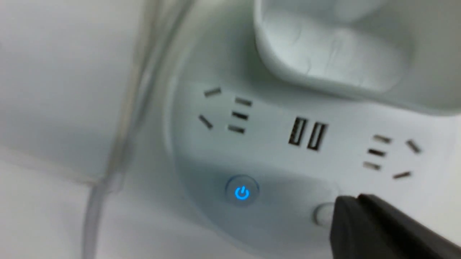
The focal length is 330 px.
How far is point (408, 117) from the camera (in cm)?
13.7
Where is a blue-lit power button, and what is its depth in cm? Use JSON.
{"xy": [242, 187], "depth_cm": 14.9}
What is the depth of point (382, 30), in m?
0.132
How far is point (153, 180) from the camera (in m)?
0.184
